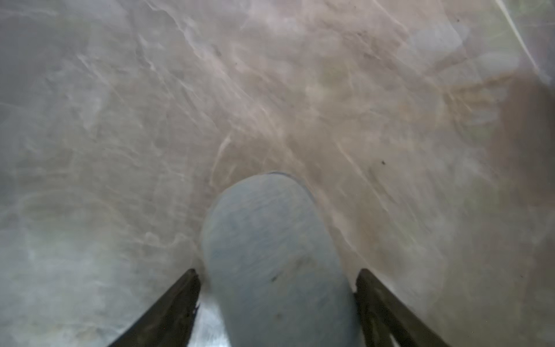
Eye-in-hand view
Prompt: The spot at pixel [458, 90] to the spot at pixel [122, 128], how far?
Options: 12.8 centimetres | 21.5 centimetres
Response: 21.5 centimetres

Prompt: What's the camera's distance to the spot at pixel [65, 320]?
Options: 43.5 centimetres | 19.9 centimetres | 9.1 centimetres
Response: 9.1 centimetres

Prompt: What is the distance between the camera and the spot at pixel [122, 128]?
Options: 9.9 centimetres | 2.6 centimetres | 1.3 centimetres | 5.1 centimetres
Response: 9.9 centimetres

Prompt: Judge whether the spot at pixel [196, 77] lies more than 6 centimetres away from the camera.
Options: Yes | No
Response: Yes

